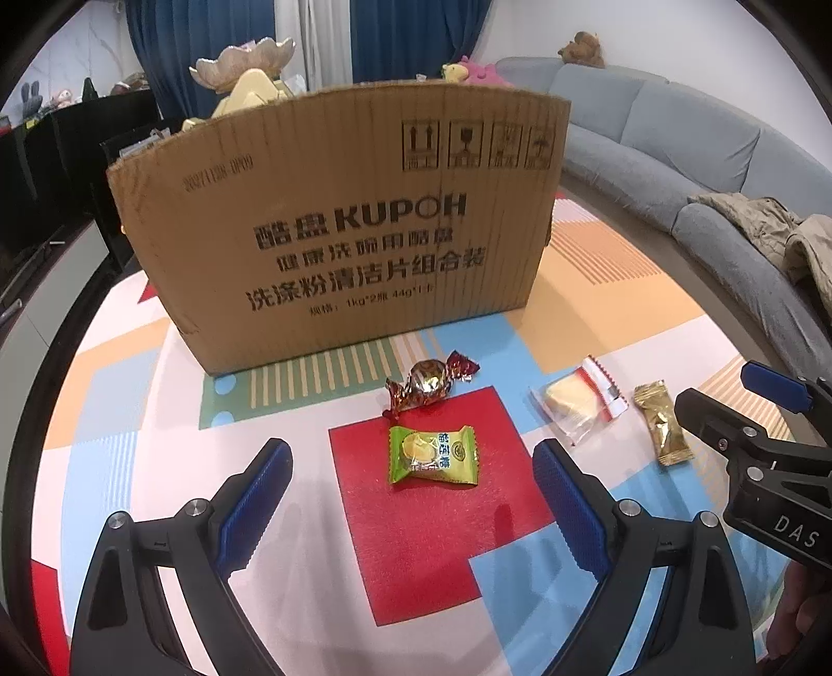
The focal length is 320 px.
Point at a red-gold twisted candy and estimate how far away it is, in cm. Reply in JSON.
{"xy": [427, 385], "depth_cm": 16.8}
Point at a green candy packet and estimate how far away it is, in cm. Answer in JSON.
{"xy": [434, 456], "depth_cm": 14.4}
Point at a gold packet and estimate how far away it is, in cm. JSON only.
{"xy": [662, 423], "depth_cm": 15.1}
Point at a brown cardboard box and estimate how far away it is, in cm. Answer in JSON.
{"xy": [343, 219], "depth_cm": 13.9}
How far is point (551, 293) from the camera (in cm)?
24.5
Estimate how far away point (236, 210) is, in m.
0.118
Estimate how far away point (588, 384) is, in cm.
17.0
